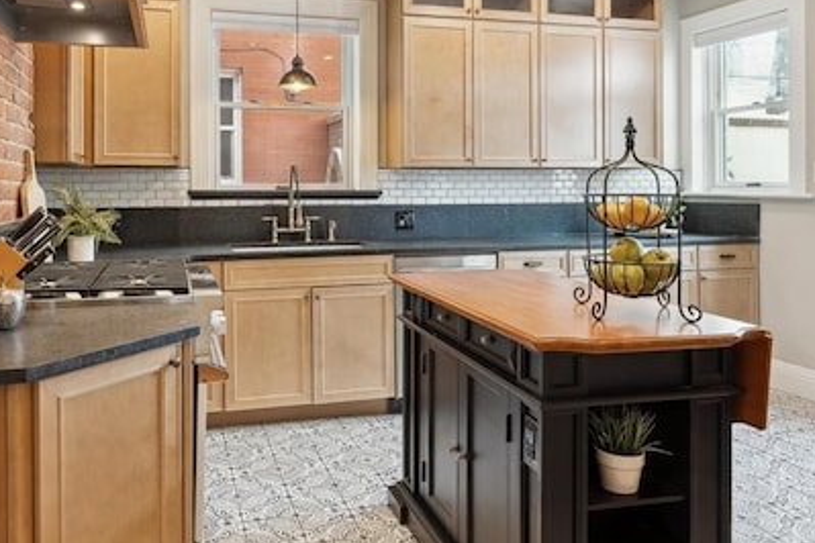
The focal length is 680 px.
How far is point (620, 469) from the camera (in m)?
1.73
